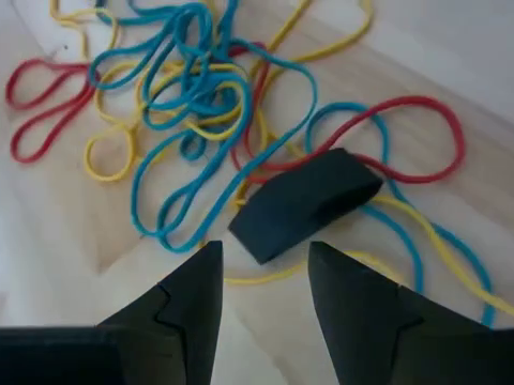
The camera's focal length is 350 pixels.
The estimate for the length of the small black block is 0.053 m.
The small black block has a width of 0.024 m.
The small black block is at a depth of 0.114 m.
